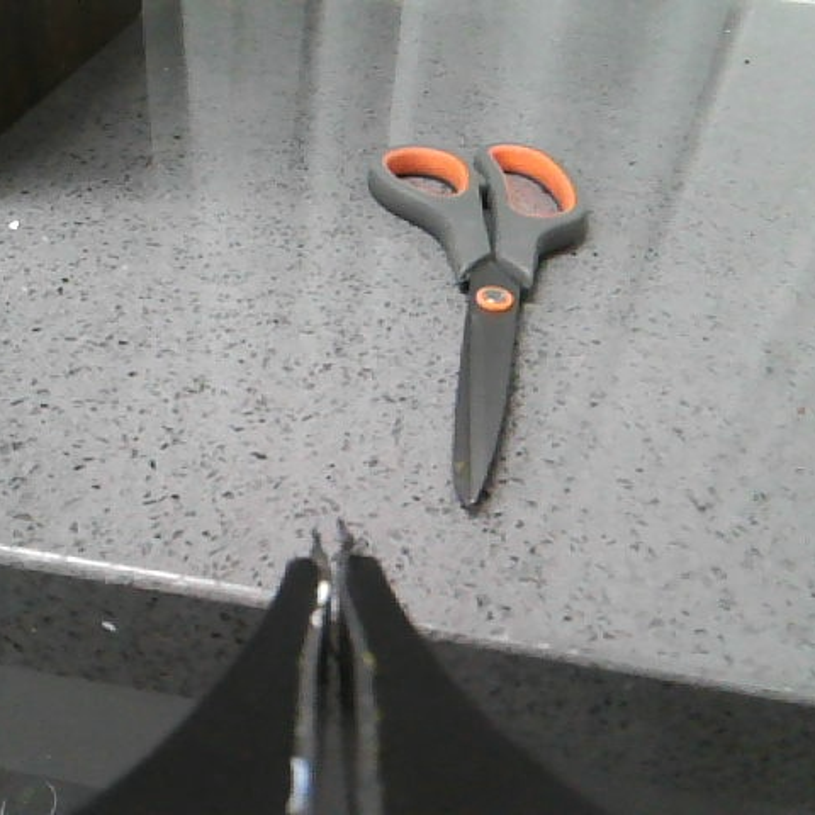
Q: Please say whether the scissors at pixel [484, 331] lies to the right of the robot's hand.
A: yes
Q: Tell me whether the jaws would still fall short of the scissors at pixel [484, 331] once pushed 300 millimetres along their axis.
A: no
